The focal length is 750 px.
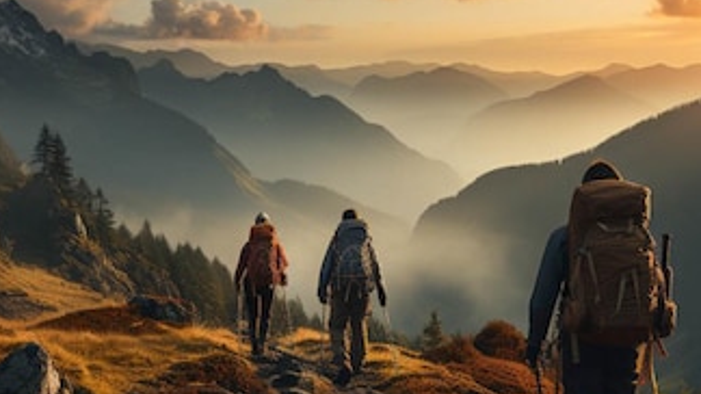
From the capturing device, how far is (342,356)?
776 inches

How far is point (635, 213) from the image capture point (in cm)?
903

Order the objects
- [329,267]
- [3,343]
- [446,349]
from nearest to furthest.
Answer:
[3,343], [329,267], [446,349]

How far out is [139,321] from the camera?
23.2 metres

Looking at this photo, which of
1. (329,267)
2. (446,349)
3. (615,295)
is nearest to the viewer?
(615,295)

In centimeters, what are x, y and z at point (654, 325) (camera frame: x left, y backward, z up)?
(-370, -933, -157)

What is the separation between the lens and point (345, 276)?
18.5 metres

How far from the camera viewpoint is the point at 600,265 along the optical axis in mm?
8964

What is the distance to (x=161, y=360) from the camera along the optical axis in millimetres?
17937

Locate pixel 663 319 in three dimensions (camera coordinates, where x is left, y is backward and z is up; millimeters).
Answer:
(-3831, -9408, -1501)

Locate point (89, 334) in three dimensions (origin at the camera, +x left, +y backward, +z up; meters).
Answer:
(6.95, -19.82, -3.66)

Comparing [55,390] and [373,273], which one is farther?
[373,273]

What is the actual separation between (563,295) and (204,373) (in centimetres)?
893

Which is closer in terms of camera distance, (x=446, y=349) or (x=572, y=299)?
(x=572, y=299)

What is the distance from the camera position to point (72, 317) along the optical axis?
23419mm

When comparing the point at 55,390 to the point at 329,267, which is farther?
the point at 329,267

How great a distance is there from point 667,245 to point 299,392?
9.19 m

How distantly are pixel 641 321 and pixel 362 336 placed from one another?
11.8 metres

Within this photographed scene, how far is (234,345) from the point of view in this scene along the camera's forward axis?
2303 centimetres

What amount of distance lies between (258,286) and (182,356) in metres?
2.77

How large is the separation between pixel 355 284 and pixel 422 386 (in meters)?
3.38

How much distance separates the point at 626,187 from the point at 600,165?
0.68 metres

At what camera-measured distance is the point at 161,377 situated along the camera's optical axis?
52.5ft
